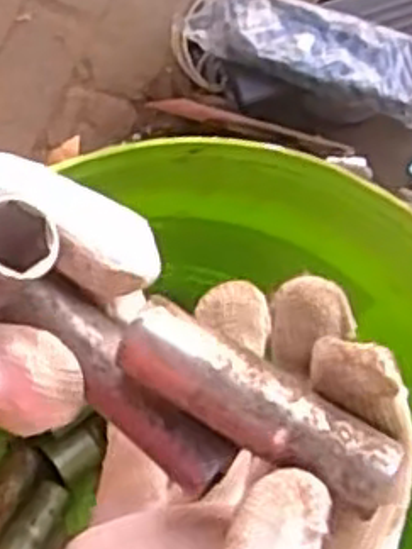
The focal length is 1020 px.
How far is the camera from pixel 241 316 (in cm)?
31.6

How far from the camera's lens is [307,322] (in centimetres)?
28.1

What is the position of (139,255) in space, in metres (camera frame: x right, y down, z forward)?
(-0.019, -0.006, 0.290)

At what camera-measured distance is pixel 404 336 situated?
1.436 feet

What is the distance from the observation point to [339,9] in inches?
46.41

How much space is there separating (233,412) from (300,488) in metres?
0.025

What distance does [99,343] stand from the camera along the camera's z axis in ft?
0.946

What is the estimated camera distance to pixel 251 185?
0.404 m

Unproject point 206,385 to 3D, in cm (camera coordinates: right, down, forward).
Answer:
(0.0, 2.8, 26.5)

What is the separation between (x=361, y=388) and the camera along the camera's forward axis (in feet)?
0.862

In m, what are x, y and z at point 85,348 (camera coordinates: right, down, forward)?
(-0.033, 0.020, 0.288)

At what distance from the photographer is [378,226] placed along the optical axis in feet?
1.302

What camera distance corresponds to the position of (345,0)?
3.890ft
